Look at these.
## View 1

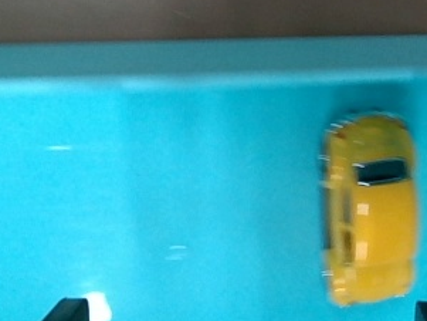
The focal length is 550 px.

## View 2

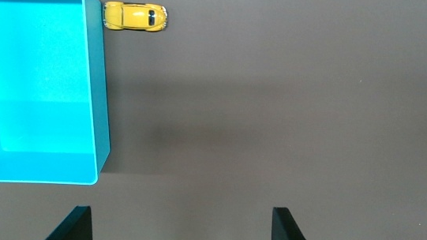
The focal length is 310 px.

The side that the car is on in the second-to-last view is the right.
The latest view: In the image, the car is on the left.
